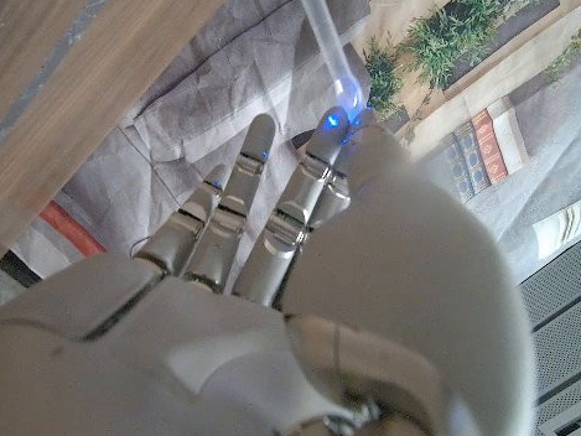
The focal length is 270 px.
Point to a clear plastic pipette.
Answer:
[331,52]

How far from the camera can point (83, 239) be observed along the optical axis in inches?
20.49

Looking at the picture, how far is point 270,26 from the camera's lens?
0.476m

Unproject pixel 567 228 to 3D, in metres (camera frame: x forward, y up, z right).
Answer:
(0.657, -0.023, 0.603)

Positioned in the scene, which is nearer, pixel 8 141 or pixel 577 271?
pixel 8 141

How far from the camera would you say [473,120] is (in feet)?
1.809

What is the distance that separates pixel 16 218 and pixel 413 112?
0.690m

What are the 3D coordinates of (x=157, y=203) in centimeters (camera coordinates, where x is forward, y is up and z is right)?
(52.2, 2.6, -26.2)

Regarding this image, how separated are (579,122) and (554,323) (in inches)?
40.65

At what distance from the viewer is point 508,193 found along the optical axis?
0.617 meters

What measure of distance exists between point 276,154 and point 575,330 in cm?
143.7

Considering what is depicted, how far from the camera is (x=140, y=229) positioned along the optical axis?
0.533m

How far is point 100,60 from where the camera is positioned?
0.890 ft

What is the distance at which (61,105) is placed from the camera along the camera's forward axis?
10.69 inches

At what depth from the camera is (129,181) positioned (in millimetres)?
502

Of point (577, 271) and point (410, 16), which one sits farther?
point (577, 271)

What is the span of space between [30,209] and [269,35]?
48.9cm

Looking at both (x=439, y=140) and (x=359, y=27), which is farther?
(x=439, y=140)
